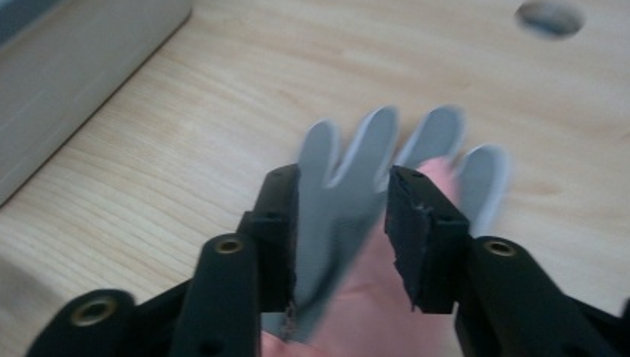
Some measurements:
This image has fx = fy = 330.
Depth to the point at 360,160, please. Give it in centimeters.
about 20.0 cm
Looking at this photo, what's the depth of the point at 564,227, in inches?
about 7.4 in
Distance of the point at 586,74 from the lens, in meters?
about 0.245 m
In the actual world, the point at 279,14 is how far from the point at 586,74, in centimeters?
about 24.5 cm
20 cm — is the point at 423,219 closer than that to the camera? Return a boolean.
true
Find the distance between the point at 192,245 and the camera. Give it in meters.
about 0.191 m
